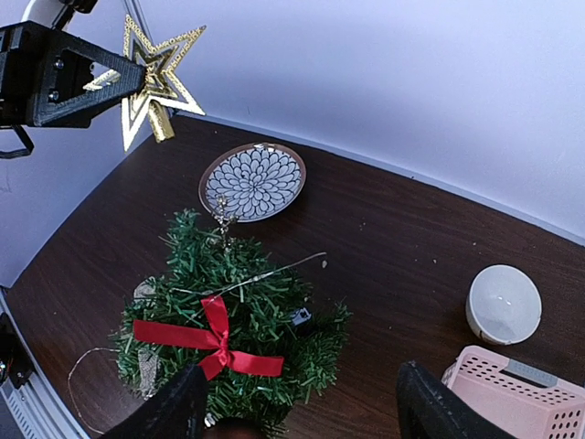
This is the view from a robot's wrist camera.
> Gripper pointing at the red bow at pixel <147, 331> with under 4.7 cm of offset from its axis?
no
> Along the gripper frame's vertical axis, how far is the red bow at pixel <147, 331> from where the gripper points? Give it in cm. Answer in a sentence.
The up/down offset of the red bow at pixel <147, 331> from the tool axis, in the tool frame, is 3.4 cm down.
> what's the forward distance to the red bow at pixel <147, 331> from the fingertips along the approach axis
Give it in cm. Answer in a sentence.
Moving straight along its axis, the tool tip reaches the level of the red bow at pixel <147, 331> after 5.2 cm.
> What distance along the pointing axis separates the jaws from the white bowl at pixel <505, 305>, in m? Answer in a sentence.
Along the gripper's pointing direction, the white bowl at pixel <505, 305> lies ahead of the fingertips by 0.230 m.
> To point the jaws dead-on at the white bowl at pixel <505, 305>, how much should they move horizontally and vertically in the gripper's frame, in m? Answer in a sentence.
The in-plane displacement from the gripper axis to the white bowl at pixel <505, 305> amounts to 0.305 m to the right and 0.183 m down.
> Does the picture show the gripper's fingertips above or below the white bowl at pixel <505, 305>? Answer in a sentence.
In the picture, the gripper's fingertips are below the white bowl at pixel <505, 305>.
